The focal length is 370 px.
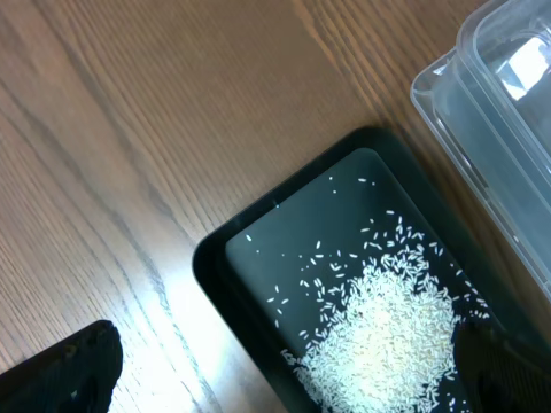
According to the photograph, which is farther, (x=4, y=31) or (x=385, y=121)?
(x=4, y=31)

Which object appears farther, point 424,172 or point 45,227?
point 45,227

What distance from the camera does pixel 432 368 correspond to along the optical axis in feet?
1.015

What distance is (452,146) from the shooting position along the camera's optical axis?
1.021 ft

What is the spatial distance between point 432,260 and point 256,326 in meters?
0.160

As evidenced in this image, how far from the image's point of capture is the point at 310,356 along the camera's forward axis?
319mm

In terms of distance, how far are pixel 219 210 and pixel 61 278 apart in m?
0.160

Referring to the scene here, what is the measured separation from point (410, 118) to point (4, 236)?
38.3cm

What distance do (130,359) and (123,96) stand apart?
23.8 cm

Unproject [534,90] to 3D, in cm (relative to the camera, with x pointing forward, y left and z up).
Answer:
(30.8, -21.9, 9.9)

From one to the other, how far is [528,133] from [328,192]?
0.151 metres

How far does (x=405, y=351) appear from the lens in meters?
0.311

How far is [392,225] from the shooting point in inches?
12.40

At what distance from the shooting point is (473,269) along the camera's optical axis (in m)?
0.309

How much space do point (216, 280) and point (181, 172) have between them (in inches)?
3.95

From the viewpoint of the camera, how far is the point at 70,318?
341mm

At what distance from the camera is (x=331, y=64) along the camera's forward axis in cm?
32.4

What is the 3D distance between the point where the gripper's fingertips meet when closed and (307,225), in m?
0.228

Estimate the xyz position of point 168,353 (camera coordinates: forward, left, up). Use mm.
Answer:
(333, 96, -132)

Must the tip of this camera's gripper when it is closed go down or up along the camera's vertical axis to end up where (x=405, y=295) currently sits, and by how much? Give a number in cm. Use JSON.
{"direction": "down", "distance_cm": 4.2}

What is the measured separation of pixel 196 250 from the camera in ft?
1.060

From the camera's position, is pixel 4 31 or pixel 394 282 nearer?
pixel 394 282

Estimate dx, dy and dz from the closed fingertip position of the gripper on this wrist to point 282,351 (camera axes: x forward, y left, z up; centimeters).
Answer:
(22.6, -0.5, -9.2)

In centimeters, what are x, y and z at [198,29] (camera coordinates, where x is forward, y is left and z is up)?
(33.5, 7.0, 16.0)

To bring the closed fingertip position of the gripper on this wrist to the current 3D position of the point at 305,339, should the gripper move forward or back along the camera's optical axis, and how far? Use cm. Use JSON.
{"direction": "forward", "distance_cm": 22.4}
